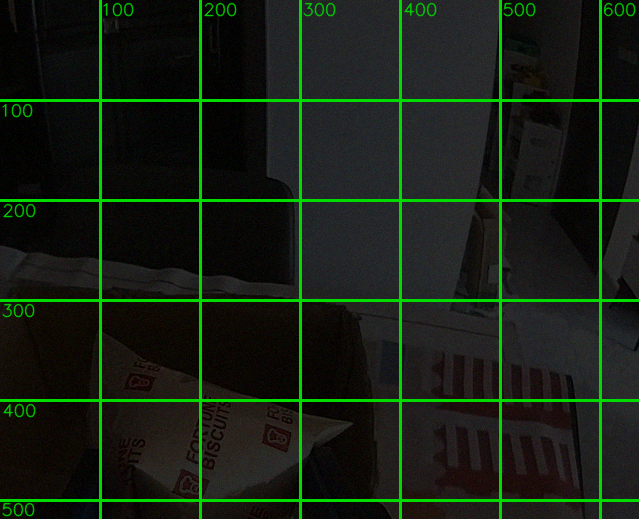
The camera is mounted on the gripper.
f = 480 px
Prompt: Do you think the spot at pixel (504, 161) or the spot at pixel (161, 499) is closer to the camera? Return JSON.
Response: {"answer": "spot at pixel (161, 499)"}

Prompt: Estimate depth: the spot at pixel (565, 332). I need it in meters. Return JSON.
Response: {"answer_m": 1.92}

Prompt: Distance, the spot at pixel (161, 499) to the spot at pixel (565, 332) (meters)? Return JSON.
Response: {"answer_m": 2.17}

